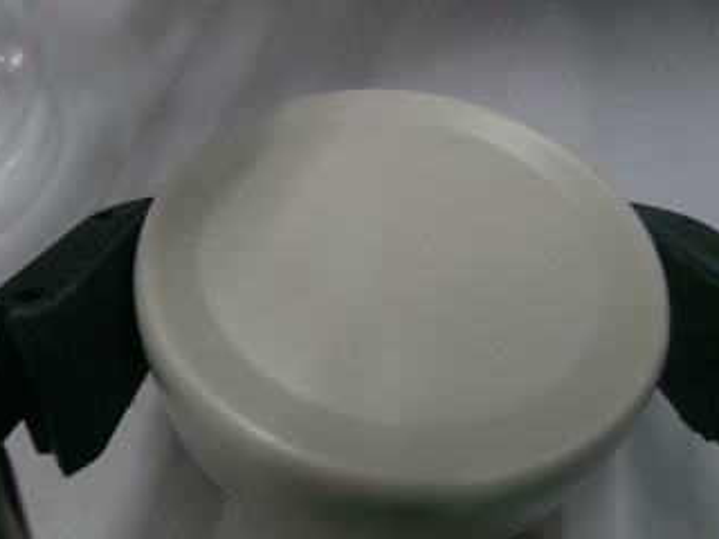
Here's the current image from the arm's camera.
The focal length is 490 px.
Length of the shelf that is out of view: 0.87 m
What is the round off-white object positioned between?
Two dark gripper fingers
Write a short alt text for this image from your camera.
A smooth, round off-white object between dark gripper jaws.
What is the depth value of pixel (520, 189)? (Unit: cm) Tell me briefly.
From the viewpoint of this photo, pixel (520, 189) is 8.7 cm away.
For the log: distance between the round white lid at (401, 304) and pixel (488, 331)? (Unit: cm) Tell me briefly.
Going straight from the round white lid at (401, 304) to pixel (488, 331) covers 1.3 cm.
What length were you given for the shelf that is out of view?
0.87 m
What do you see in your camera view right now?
I see a round, off-white object with a flat top between two dark gripper fingers, above a pale surface, with part of something clear at the left edge.
